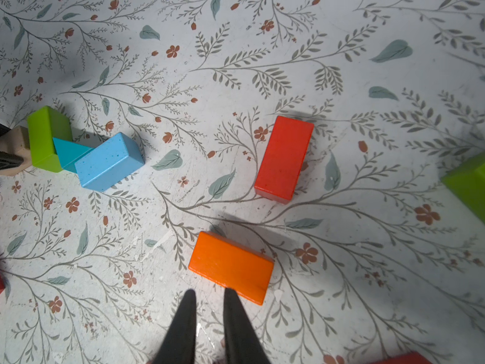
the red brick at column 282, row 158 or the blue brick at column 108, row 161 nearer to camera the red brick
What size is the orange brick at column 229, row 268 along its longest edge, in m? 0.060 metres
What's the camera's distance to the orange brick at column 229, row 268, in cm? 15.6 centimetres
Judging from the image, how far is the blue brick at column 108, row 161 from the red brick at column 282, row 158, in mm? 159 millimetres
